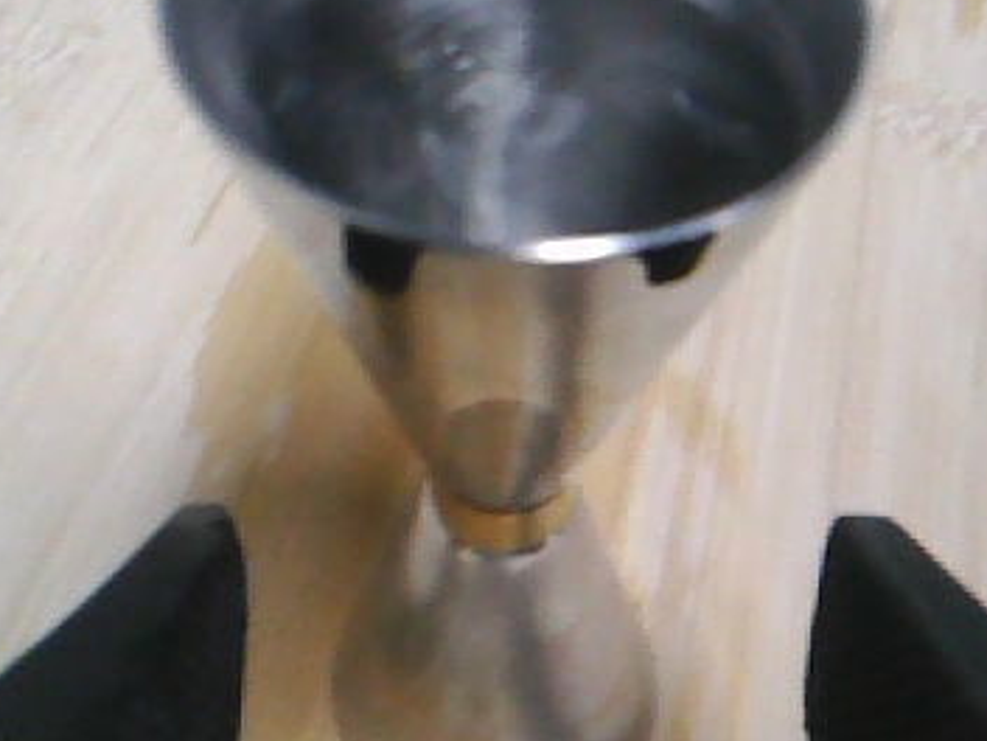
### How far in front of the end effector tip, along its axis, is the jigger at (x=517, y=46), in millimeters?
7 millimeters

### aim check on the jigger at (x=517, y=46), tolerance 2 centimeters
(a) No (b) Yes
a

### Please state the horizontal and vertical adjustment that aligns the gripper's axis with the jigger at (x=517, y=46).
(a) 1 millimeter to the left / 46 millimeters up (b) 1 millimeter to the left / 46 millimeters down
a

